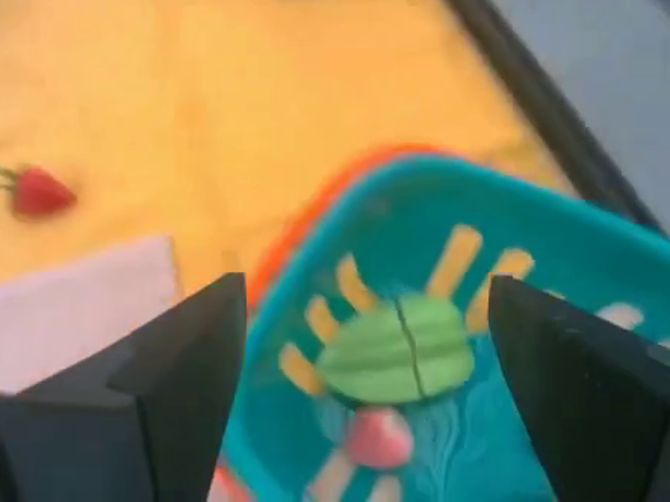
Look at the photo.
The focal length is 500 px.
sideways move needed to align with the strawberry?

18.5 cm to the left.

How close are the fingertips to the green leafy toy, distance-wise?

14.3 cm.

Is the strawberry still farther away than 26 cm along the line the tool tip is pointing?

No.

